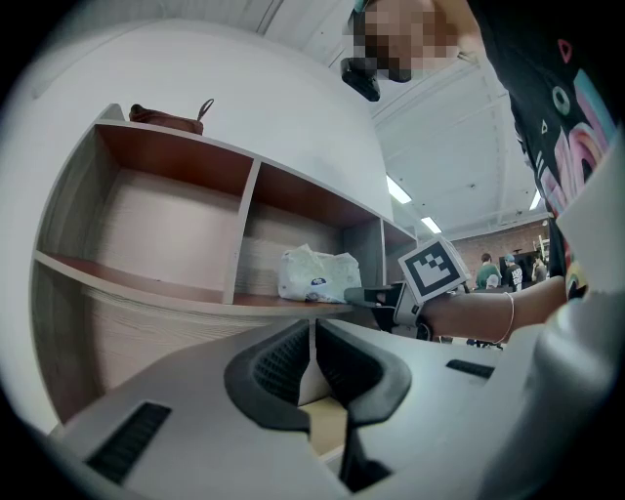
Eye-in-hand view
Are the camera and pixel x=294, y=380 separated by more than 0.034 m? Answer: Yes
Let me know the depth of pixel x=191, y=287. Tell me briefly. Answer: Maybe 0.222 m.
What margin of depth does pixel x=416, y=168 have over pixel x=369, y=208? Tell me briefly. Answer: Close to 1.591 m.
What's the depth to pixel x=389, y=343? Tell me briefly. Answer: Depth: 0.065 m.
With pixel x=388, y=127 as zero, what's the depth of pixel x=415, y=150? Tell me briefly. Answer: About 0.229 m.
